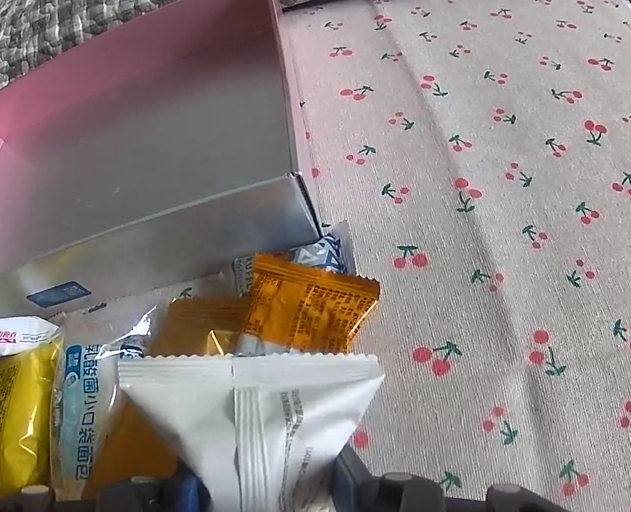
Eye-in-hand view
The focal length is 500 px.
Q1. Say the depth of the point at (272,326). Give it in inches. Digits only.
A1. 7

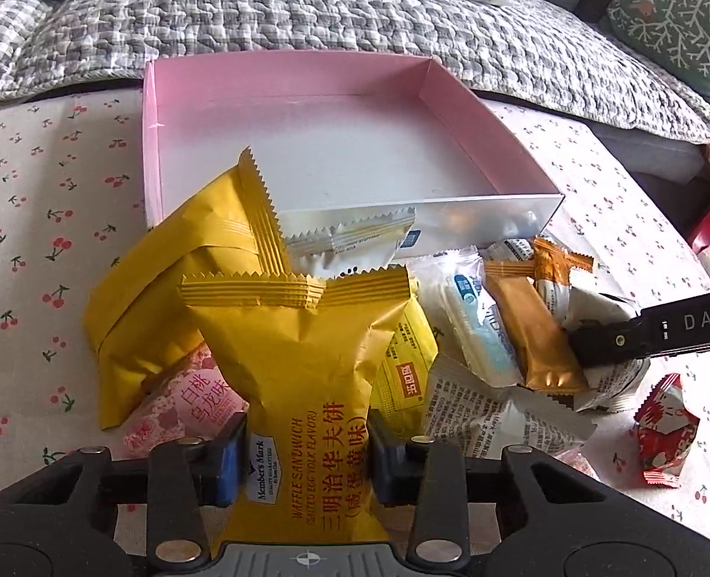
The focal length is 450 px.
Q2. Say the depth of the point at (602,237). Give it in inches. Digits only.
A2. 13

